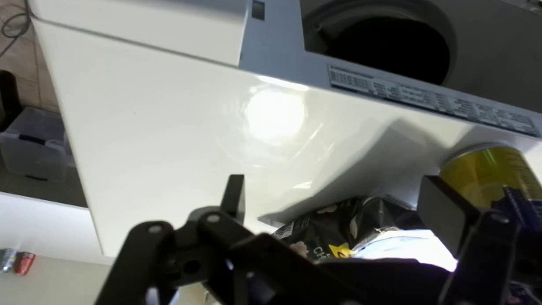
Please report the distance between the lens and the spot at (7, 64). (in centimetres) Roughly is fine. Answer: 170cm
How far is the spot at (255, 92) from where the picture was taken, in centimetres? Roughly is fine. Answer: 20cm
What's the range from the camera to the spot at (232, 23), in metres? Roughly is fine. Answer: 0.16m
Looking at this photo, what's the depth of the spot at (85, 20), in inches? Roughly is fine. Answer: 6in
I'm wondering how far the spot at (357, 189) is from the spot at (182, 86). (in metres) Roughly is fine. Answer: 0.17m
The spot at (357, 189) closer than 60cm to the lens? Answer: Yes
